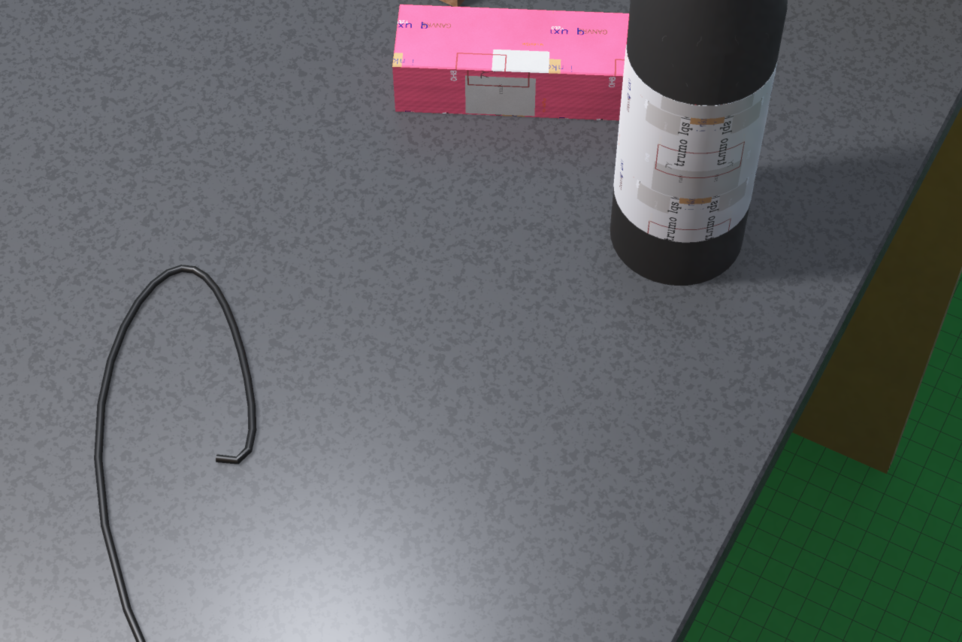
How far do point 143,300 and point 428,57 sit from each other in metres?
0.219

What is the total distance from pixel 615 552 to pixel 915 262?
0.875 meters

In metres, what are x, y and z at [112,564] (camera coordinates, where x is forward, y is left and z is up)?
(0.895, 0.185, -0.122)

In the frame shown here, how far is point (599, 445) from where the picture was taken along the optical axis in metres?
0.938

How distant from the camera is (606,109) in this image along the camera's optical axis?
1.058 meters

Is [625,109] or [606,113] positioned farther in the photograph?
[606,113]

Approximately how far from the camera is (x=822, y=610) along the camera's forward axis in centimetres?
188.0

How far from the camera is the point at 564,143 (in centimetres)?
105.7

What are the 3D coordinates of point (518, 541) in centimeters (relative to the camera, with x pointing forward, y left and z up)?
(90.6, -1.9, -11.2)

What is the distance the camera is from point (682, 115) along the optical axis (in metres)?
0.882

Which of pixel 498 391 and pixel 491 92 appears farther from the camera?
pixel 491 92

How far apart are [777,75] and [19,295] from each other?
46.8 cm

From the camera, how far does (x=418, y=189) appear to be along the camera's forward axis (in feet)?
3.404

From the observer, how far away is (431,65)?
103.9 cm

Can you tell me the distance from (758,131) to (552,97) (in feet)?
0.573

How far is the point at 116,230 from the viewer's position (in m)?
1.021

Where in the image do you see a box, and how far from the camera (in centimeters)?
(509, 62), 104.0 centimeters

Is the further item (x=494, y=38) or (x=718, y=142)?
(x=494, y=38)
